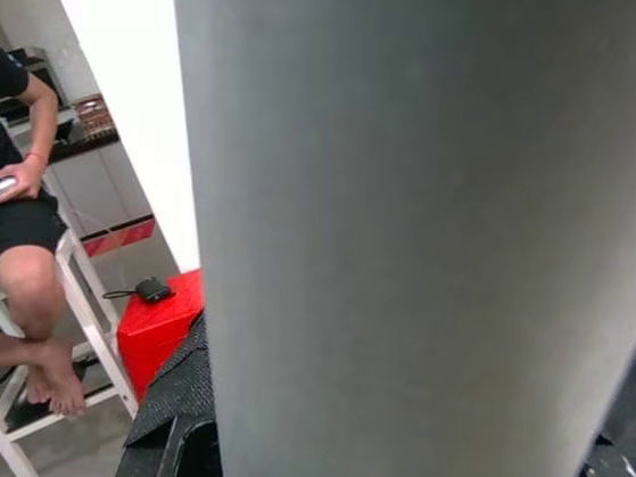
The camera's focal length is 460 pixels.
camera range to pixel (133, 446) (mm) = 64
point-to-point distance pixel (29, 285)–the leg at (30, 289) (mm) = 11
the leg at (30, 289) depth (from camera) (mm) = 1046
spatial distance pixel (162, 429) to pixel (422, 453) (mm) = 35
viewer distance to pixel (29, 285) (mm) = 1043
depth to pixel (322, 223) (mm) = 47
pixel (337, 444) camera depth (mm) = 57
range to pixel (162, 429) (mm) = 64
